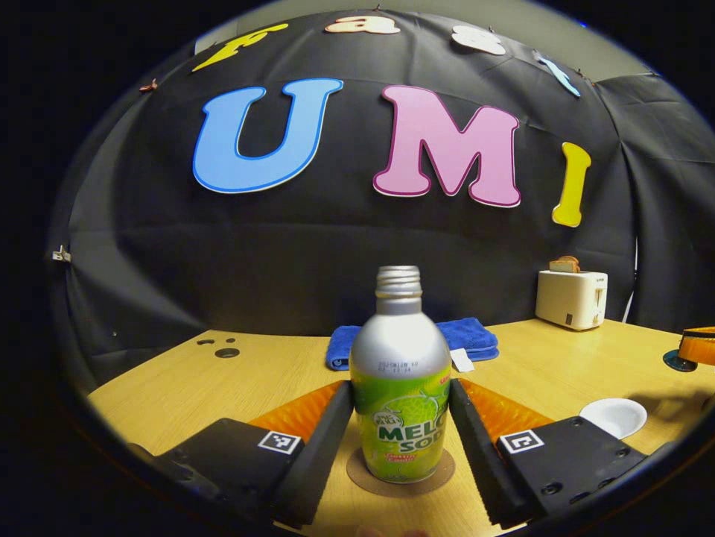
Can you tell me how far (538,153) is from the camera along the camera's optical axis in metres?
0.447

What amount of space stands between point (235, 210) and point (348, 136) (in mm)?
294

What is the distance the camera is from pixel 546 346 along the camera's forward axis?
35.9 cm

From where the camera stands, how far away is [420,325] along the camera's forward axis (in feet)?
0.379

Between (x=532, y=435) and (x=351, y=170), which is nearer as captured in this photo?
(x=532, y=435)

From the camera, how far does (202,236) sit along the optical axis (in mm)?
465

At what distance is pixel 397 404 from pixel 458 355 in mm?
329

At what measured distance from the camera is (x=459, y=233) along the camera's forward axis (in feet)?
1.615

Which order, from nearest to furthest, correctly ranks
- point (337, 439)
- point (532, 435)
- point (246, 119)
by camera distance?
point (532, 435)
point (337, 439)
point (246, 119)

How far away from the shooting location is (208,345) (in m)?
0.441

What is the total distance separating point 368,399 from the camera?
0.110m

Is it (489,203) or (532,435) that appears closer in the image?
(532,435)

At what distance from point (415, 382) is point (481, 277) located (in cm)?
50.2

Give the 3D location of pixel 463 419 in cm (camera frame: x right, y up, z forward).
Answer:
(4.8, -8.5, 8.6)

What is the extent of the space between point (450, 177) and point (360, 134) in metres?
0.220

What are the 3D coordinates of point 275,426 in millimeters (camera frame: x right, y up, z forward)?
(-41, -79, 80)

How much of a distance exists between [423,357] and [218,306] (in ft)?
1.832

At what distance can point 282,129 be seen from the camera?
0.415 meters

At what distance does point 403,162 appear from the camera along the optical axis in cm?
44.2

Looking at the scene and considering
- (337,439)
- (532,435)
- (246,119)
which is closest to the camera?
(532,435)

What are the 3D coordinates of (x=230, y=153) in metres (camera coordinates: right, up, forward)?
(-0.296, 0.283, 0.417)

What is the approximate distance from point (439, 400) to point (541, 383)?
279 mm

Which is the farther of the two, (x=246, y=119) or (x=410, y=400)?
(x=246, y=119)
